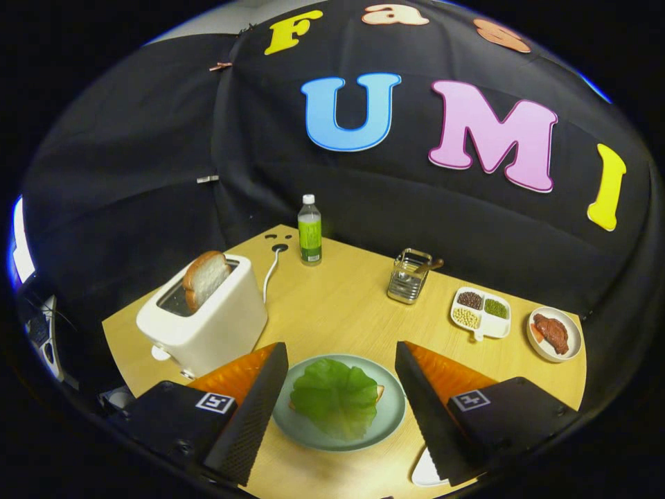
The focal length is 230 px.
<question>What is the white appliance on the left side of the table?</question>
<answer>A toaster</answer>
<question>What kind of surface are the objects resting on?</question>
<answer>They are on a light wood-coloured table in front of a black cloth backdrop.</answer>
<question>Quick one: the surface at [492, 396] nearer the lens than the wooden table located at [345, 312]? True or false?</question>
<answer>true</answer>
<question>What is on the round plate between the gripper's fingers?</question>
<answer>A green lettuce-like leaf</answer>
